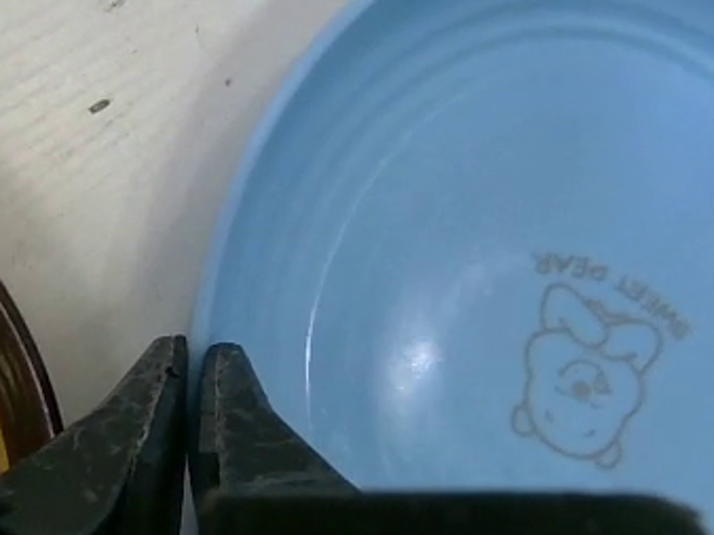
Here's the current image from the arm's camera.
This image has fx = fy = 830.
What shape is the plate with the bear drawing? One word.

Round

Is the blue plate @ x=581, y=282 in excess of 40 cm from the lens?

no

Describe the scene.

A light blue dish with a cartoon bear printed on it sits on a whitish, marked surface. Dark gripper fingers are at the dish's left rim. Part of a brown, curved object with a bit of yellow shows at the left edge.

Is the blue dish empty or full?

Empty, as far as can be seen

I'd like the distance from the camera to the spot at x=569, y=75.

roughly 19.7 cm

